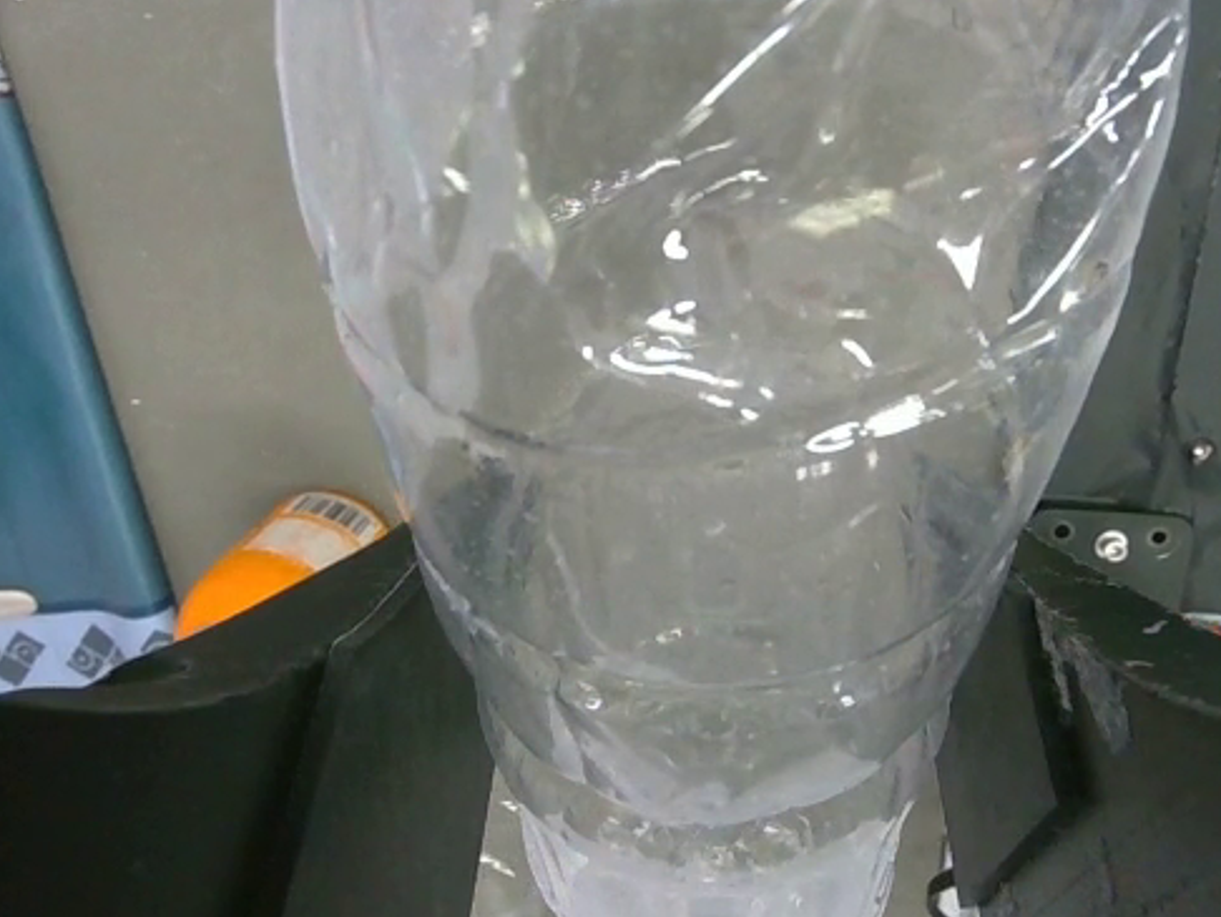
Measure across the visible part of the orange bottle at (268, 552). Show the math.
Real size ≈ 8.0 cm
Edges: (187, 596), (364, 502)
Apparent size = sqrt((364 - 187)^2 + (596 - 502)^2) = 200 px
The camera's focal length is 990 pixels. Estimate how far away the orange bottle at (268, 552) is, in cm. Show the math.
Depth = focal length * real size / apparent size = 990 * 8.0 / 200 = 39.6 cm
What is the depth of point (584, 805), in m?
0.104
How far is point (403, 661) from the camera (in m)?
0.092
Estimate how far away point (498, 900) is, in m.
0.340
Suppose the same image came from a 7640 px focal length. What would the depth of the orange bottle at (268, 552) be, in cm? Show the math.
Depth = focal length * real size / apparent size = 7640 * 8.0 / 200 = 305.6 cm
